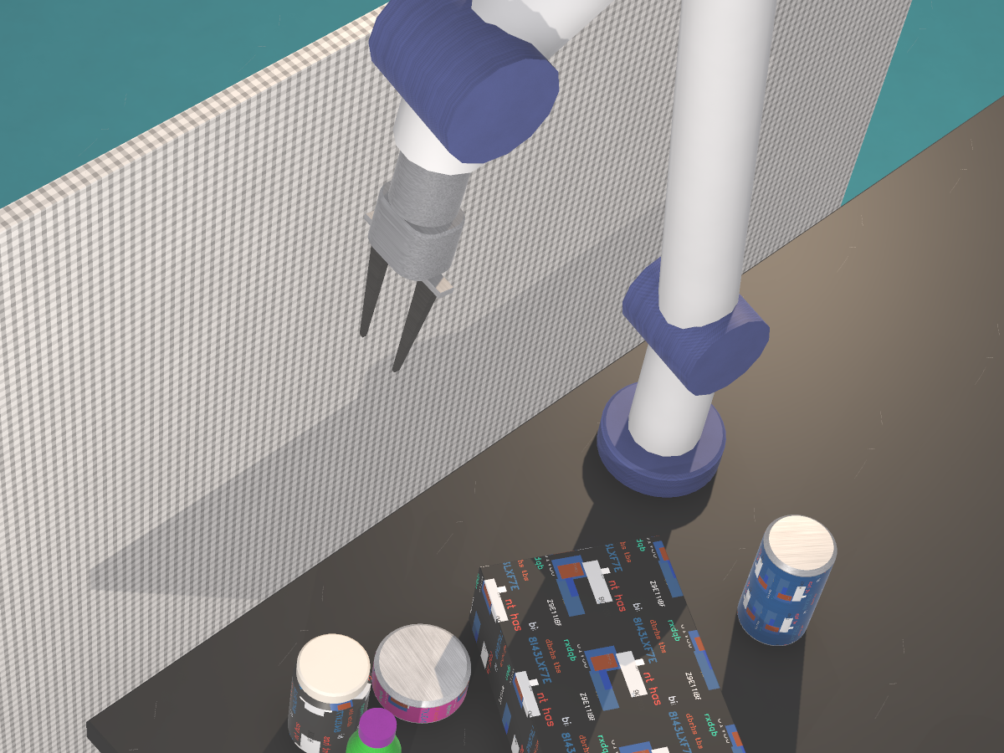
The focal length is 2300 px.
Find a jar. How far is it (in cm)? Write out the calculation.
Location: (328, 694)
Endpoints: (291, 690), (368, 698)
Size in the image = √((368 - 291)² + (698 - 690)²) = 77 px
True size ≈ 6.4 cm
Depth = focal length × true size / size in the image = 2300 × 6.4 / 77 = 191.2 cm
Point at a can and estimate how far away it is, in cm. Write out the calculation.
Location: (421, 673)
Endpoints: (411, 721), (430, 625)
Size in the image = √((430 - 411)² + (721 - 625)²) = 98 px
True size ≈ 8.8 cm
Depth = focal length × true size / size in the image = 2300 × 8.8 / 98 = 206.5 cm
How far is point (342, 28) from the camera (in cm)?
198.2
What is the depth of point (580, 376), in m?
2.818
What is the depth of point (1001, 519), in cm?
222.5
